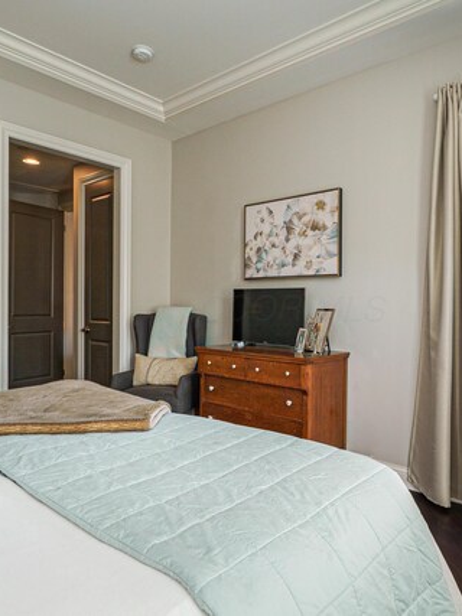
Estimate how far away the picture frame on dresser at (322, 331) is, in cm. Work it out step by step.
Edges: (324, 308), (315, 353)
Real span: about 29.5 cm
Apparent span = sqrt((324 - 315)^2 + (353 - 308)^2) = 46 px
Focal length: about 450 px
Distance = focal length * real span / apparent span = 450 * 29.5 / 46 = 288.6 cm
